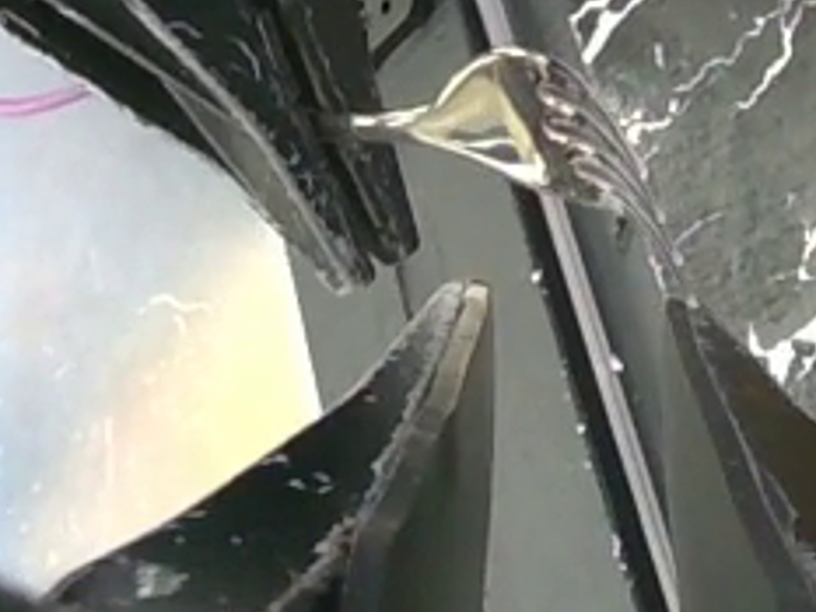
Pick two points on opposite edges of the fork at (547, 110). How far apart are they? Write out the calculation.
Real size ≈ 1.7 cm
Edges: (516, 182), (567, 67)
Apparent size = sqrt((567 - 516)^2 + (182 - 67)^2) = 126 px
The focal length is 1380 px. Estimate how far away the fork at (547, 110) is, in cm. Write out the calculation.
Depth = focal length * real size / apparent size = 1380 * 1.7 / 126 = 18.6 cm
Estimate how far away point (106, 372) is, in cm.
62.1
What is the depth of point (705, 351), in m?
0.12
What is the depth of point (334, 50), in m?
0.20
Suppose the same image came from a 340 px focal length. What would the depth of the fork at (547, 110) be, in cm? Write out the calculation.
Depth = focal length * real size / apparent size = 340 * 1.7 / 126 = 4.6 cm
